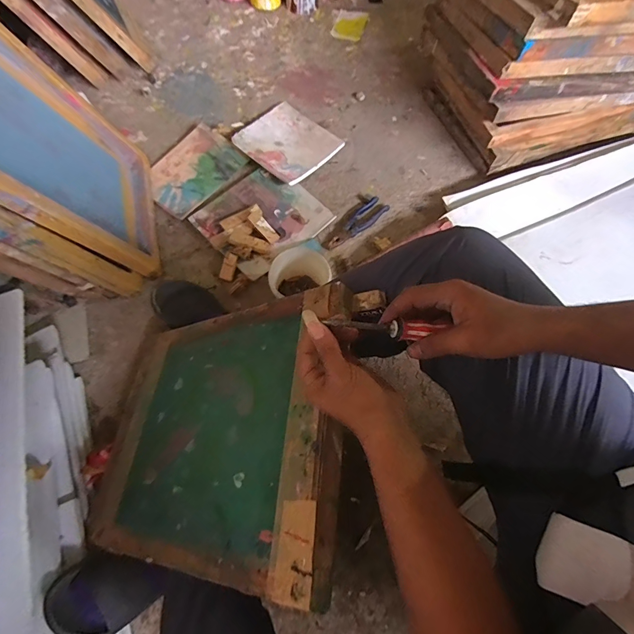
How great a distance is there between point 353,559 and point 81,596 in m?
0.421

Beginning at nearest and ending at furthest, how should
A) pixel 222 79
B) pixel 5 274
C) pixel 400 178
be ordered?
pixel 5 274
pixel 400 178
pixel 222 79

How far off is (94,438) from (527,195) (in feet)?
3.563

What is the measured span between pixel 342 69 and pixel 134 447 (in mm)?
1143

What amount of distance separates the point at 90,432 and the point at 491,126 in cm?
109.6

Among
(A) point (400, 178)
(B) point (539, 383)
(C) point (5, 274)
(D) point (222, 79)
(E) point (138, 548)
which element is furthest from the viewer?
(D) point (222, 79)

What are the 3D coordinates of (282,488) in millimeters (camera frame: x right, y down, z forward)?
(-40, 198, 426)

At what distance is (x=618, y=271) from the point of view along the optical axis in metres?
0.777

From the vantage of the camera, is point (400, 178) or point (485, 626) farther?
point (400, 178)

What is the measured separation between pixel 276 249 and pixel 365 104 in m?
0.541

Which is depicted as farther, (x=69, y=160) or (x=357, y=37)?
(x=357, y=37)

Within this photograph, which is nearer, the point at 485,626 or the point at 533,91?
the point at 485,626

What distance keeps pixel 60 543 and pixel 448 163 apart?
3.730ft

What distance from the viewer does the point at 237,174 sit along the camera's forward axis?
95.0 centimetres

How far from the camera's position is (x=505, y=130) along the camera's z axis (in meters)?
0.869

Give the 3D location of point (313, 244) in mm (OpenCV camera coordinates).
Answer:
(-7, -171, 866)

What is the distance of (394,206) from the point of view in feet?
3.063

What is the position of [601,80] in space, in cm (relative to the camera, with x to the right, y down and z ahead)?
(63.9, -53.1, 82.8)

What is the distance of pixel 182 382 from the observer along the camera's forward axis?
62.0 cm

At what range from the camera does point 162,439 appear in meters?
0.585

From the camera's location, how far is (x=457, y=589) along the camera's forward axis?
0.316 metres

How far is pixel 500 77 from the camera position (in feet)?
2.581

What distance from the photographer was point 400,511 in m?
0.337
